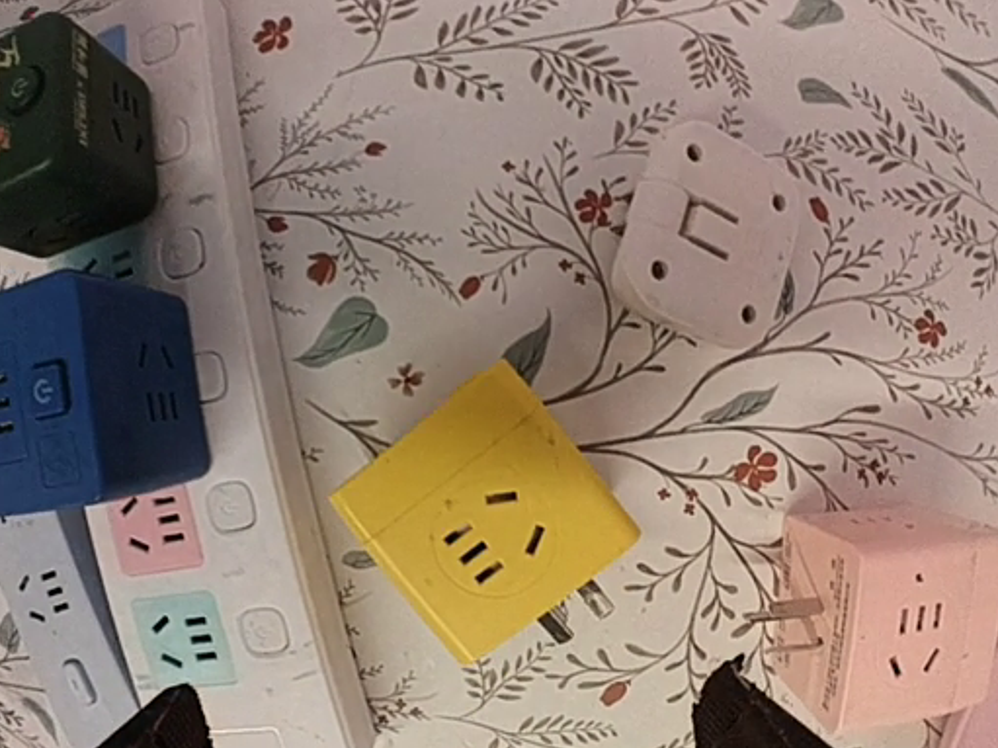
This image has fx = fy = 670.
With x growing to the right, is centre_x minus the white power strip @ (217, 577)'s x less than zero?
no
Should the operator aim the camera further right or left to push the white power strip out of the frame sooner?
right
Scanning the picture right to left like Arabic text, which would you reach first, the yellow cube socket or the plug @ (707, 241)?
the plug
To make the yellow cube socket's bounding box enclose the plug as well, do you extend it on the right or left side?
right
